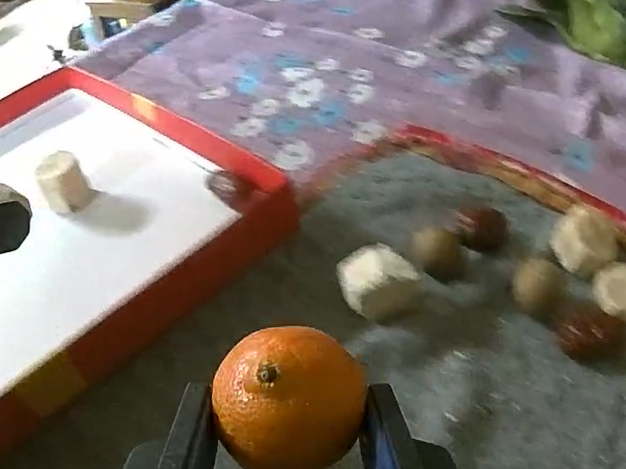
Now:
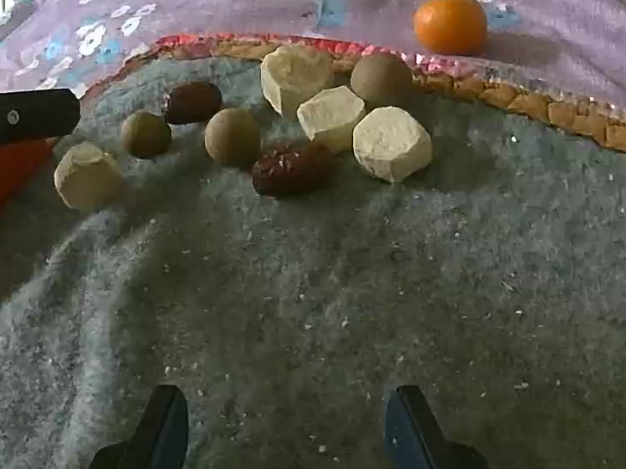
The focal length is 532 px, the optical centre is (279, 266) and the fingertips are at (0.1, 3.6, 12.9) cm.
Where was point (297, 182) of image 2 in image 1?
[597, 350]
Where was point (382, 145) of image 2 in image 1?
out of view
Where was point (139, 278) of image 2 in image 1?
[458, 416]
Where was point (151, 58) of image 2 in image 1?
[403, 147]
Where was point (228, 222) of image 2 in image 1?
[531, 372]
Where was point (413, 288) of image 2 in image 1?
out of view
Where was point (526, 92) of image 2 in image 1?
out of view
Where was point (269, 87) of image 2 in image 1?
[567, 242]
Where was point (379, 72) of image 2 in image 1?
out of view
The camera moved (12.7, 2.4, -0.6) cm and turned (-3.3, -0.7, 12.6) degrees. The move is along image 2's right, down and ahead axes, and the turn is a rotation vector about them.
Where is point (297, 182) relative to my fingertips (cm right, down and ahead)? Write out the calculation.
Same point in image 1: (597, 350)
Lens distortion: too large to triangulate
Depth ≈ 18.9 cm
Right of the camera = (x − centre x) × depth / focal length = (297 − 279) × 18.9 / 532 = 0.6 cm
Down from the camera = (y − centre y) × depth / focal length = (182 − 266) × 18.9 / 532 = -3.0 cm
From the fingertips = (right, down, depth) − fingertips = (0.6, -3.0, 18.9) − (0.1, 3.6, 12.9) = (0.5, -6.6, 6.0) cm
Between the fingers? no
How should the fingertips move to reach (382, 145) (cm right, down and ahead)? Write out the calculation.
Same point in image 1: out of view, so can't triangulate
Depth ≈ 17.8 cm
Right of the camera ≈ 3.6 cm
Down from the camera ≈ -4.2 cm
From the fingertips = (right, down, depth) − fingertips = (3.6, -4.2, 17.8) − (0.1, 3.6, 12.9) = (3.5, -7.8, 4.9) cm
Between the fingers? no
